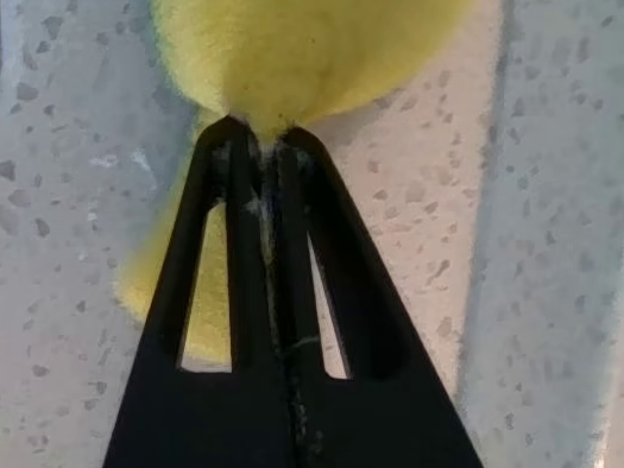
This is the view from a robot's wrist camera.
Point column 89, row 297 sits 15.2 centimeters from the camera.
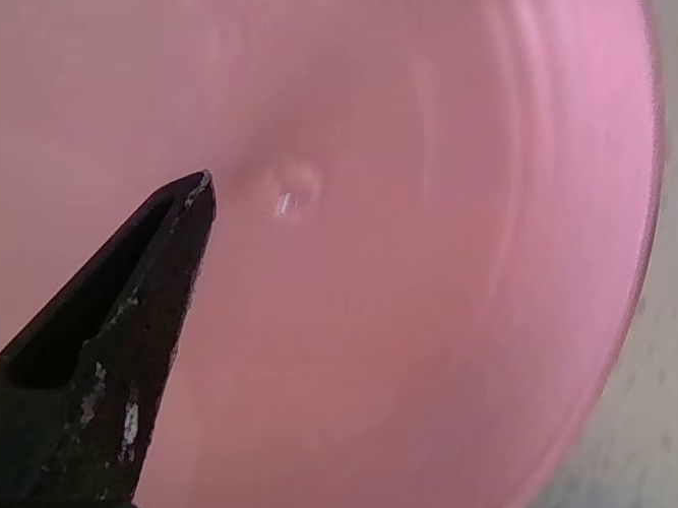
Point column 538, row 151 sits 14.4 centimeters from the camera.
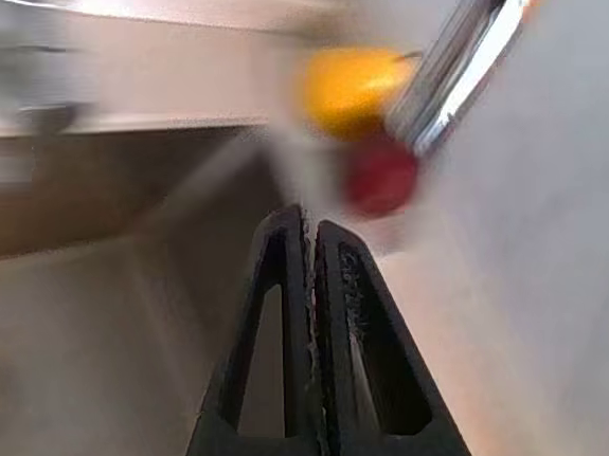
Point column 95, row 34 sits 51.6 centimeters from the camera.
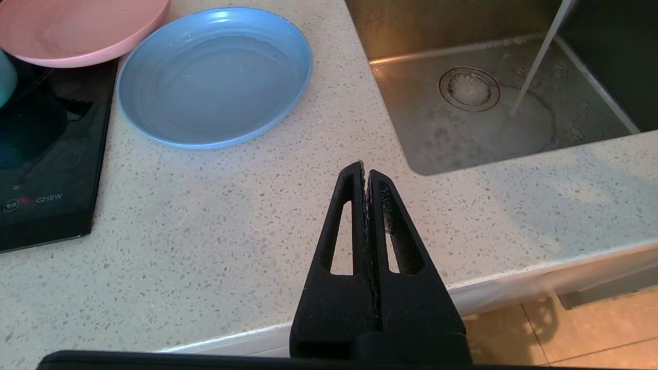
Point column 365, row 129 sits 34.2 centimeters from the camera.
